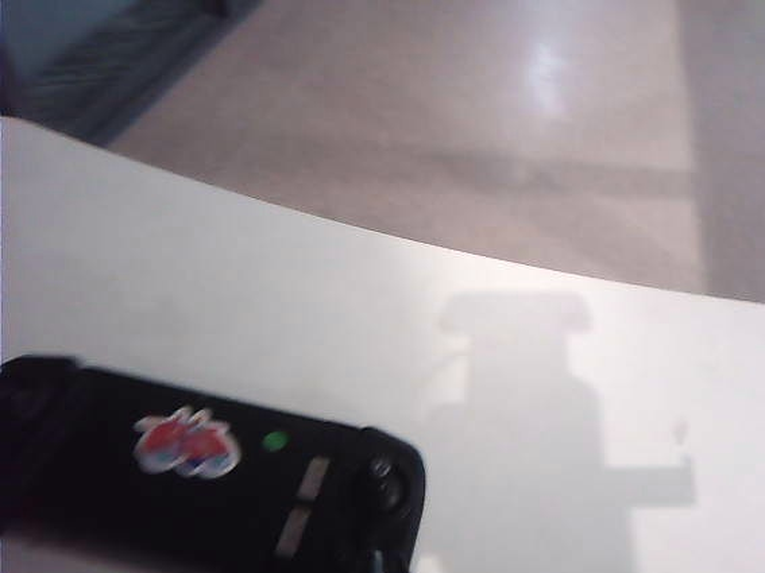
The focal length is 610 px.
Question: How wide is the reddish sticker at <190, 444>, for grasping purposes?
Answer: Around 0.04 m across.

